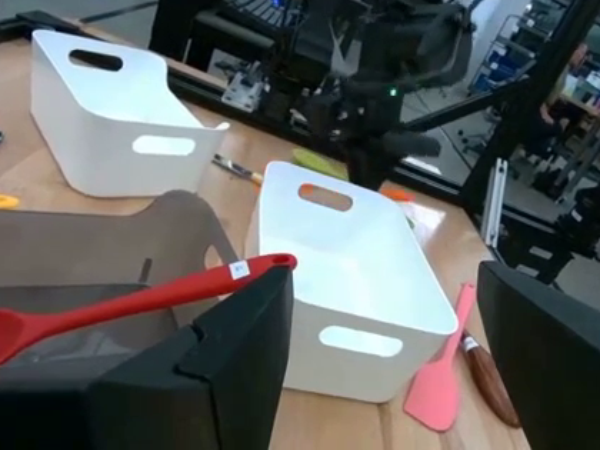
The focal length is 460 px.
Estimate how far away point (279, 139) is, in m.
0.728
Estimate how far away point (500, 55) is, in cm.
457.9
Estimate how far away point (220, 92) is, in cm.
74.3
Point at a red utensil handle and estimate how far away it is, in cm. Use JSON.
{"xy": [219, 280], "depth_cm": 25.5}
